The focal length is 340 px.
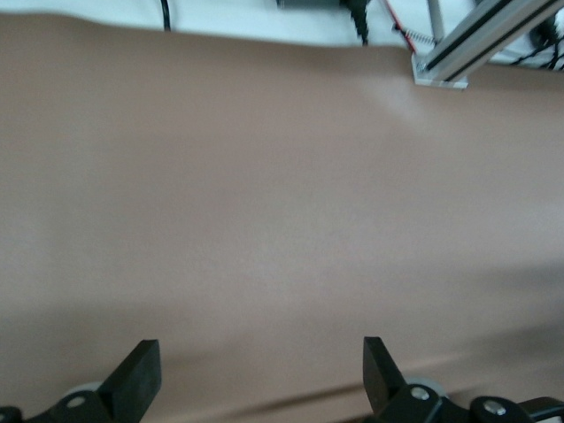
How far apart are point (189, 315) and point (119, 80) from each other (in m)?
0.233

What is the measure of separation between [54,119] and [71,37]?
8.5cm

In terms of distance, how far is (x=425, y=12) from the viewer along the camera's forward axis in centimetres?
46.8

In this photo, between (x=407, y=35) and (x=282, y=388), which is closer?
(x=282, y=388)

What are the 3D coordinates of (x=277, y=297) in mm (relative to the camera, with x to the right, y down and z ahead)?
(-4, 83, 329)

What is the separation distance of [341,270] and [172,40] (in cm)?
29.4

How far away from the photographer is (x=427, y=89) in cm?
43.8

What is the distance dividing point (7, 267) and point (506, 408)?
0.334 meters

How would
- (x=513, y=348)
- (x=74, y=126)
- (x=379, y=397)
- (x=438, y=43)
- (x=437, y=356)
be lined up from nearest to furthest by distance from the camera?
(x=379, y=397)
(x=74, y=126)
(x=437, y=356)
(x=513, y=348)
(x=438, y=43)

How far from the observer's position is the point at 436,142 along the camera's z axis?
423 mm

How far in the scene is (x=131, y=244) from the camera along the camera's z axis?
0.990 feet

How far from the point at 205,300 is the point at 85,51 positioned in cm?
26.2

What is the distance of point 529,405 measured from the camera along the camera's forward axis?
211 millimetres

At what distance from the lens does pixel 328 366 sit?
1.080ft

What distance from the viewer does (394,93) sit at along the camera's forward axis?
0.422m

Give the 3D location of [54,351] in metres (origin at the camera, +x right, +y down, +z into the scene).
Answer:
(-0.181, 0.112, 0.270)

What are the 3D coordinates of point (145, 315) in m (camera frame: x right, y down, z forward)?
(-0.117, 0.090, 0.294)

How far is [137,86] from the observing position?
0.334 meters

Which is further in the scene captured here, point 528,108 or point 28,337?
point 528,108

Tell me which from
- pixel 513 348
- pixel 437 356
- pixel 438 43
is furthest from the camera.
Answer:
pixel 438 43

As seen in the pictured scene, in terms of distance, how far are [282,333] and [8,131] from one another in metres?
0.299

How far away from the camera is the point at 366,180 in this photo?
1.259 feet
